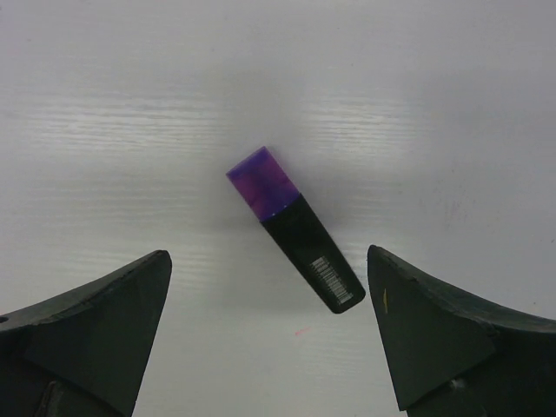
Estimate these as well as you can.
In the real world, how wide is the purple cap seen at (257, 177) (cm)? A gripper closing on the purple cap seen at (257, 177) needs an opening of about 2.6 centimetres.
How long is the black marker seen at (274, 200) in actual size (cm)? From one end to the other, the black marker seen at (274, 200) is roughly 10.6 centimetres.
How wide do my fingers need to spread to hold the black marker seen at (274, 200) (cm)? The black marker seen at (274, 200) is approximately 2.6 centimetres in width.
